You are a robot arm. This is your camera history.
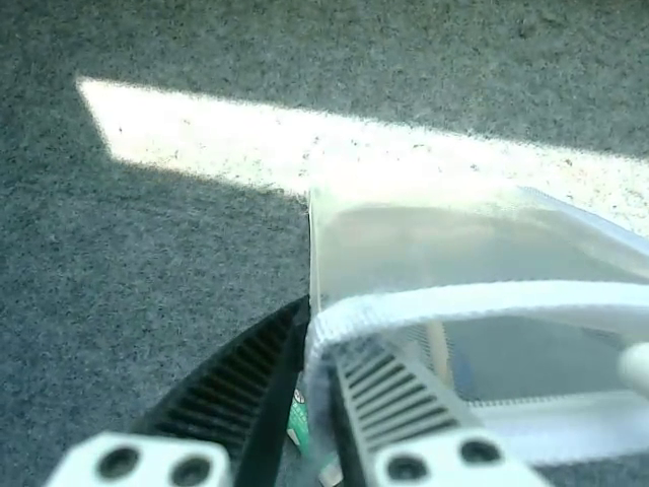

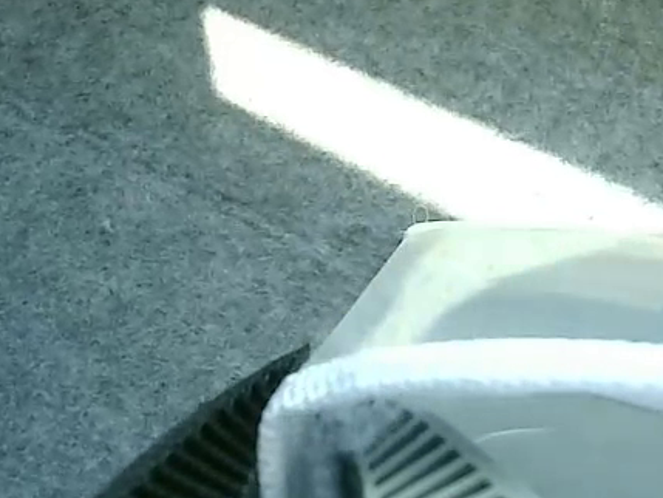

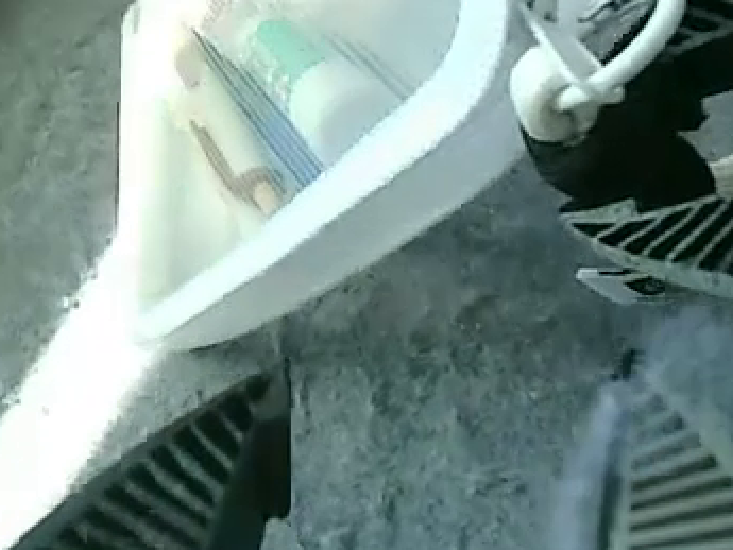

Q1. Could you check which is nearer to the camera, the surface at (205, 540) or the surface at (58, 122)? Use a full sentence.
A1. Measured from the camera, the closer of the surface at (205, 540) and the surface at (58, 122) is the surface at (205, 540).

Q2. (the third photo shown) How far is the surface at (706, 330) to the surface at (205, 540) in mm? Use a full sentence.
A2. The surface at (706, 330) and the surface at (205, 540) sit about 186 mm from each other.

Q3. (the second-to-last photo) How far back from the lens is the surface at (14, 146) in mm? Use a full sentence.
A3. The distance between the lens and the surface at (14, 146) is 301 mm.

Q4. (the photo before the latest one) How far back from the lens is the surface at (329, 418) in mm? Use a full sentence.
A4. The estimated depth of the surface at (329, 418) from the camera is 105 mm.

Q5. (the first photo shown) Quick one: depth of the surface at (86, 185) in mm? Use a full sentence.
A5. The z-distance from the camera to the surface at (86, 185) is 296 mm.

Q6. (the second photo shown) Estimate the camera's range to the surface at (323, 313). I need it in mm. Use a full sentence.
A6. The surface at (323, 313) has a depth from the camera of 286 mm.

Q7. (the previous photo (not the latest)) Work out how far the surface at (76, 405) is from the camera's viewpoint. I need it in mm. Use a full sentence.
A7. The distance between the lens and the surface at (76, 405) is 275 mm.

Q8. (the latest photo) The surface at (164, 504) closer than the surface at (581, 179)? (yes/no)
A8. yes

